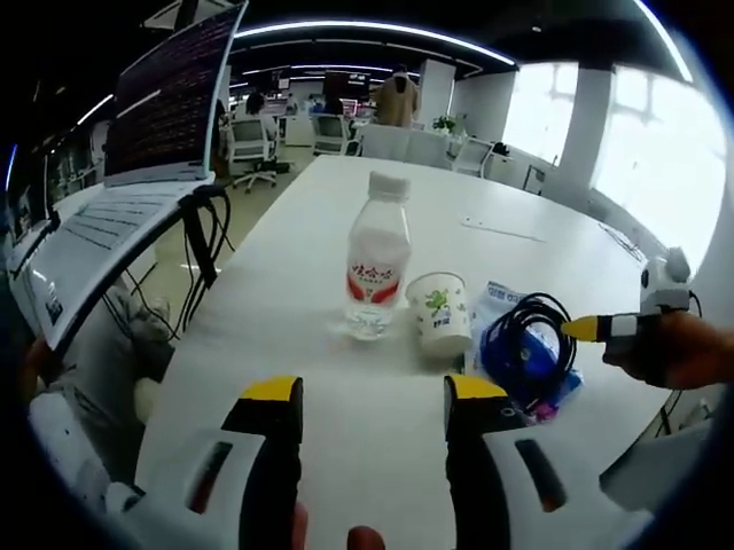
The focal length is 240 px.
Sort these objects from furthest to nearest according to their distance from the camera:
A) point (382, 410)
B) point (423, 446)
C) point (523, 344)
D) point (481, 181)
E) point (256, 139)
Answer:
1. point (256, 139)
2. point (481, 181)
3. point (523, 344)
4. point (382, 410)
5. point (423, 446)

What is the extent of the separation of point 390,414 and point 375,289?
11.6 cm

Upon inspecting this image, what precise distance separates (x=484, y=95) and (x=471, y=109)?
2.003ft

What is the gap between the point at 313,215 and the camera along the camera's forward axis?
47.6 cm

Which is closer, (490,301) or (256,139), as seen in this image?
(490,301)

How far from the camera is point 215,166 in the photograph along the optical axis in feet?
8.192

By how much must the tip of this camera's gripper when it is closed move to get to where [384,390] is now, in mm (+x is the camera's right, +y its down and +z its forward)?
(13, 62, 89)

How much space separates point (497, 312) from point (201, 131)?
0.430 metres

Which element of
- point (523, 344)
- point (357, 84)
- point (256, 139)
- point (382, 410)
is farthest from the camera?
point (357, 84)

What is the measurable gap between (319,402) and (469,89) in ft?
22.583

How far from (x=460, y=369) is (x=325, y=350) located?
0.148m

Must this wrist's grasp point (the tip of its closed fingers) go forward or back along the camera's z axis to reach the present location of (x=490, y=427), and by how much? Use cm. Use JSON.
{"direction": "back", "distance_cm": 6.7}

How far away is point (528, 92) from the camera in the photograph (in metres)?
2.659

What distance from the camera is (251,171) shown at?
8.575ft

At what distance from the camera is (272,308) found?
0.273 meters

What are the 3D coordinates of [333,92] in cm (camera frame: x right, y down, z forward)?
(-53.1, -234.8, 247.1)

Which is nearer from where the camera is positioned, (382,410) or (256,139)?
(382,410)

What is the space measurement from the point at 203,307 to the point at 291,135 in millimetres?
5216

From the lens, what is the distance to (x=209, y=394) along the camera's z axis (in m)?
0.172

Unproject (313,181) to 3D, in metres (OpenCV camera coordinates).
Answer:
(-0.175, -0.266, 0.654)

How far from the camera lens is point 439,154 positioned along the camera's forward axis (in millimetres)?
1113

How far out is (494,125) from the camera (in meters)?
3.832

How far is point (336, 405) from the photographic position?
19.4 cm

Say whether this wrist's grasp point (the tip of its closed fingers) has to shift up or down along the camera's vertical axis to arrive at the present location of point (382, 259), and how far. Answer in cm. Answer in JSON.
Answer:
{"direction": "up", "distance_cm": 6.1}

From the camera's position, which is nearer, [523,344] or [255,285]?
[523,344]

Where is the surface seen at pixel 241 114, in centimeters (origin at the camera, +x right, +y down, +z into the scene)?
(-139.0, -166.7, 184.7)

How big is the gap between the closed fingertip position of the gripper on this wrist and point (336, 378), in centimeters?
11.1
